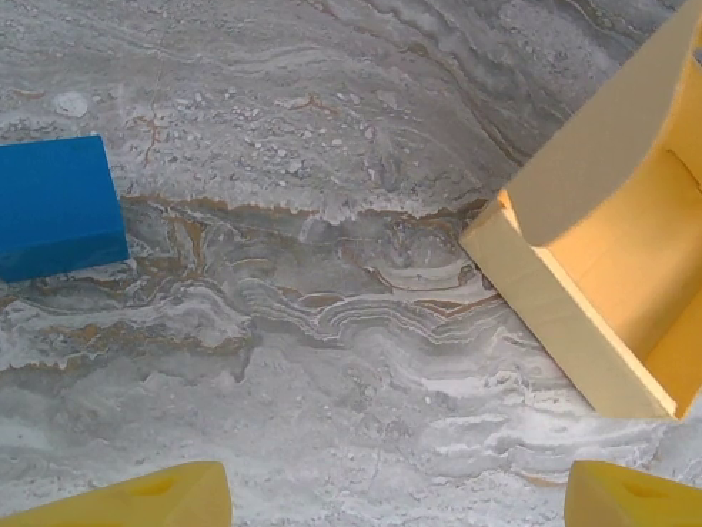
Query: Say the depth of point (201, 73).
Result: Point (201, 73) sits about 9.1 in away.
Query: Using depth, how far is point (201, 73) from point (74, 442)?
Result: Around 5.7 in.
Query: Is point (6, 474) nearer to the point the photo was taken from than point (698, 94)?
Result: yep
